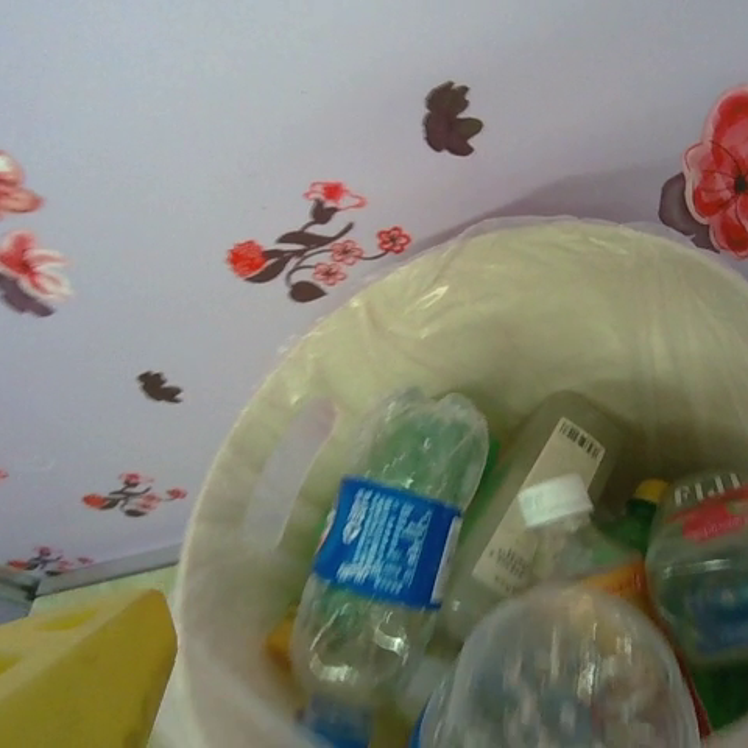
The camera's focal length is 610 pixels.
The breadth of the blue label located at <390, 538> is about 5.0 cm.
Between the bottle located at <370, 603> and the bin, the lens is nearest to the bottle.
